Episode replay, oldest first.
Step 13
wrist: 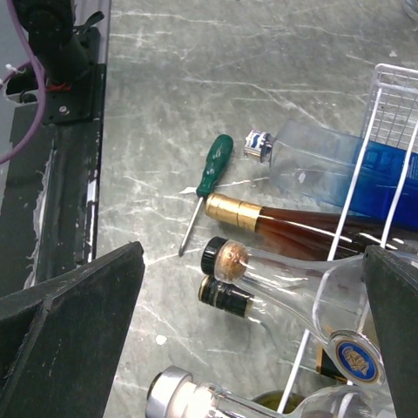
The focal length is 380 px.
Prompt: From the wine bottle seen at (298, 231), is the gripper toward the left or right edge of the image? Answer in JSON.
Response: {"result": "left"}

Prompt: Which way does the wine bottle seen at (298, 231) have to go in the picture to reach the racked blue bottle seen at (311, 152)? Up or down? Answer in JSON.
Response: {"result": "up"}

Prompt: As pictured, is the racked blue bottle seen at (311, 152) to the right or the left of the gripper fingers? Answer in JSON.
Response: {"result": "right"}

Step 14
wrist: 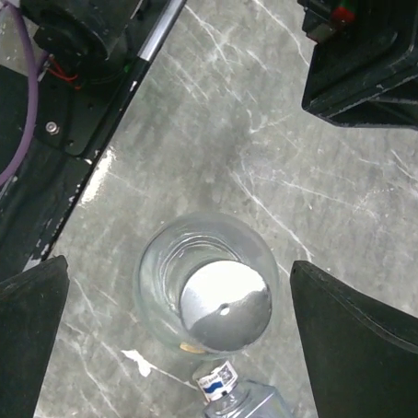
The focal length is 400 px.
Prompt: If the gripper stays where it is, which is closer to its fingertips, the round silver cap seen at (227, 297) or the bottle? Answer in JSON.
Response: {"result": "round silver cap"}

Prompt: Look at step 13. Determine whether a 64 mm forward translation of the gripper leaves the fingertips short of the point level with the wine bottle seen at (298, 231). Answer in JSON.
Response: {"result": true}

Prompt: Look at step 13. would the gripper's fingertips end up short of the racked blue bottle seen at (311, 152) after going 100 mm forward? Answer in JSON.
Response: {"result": true}

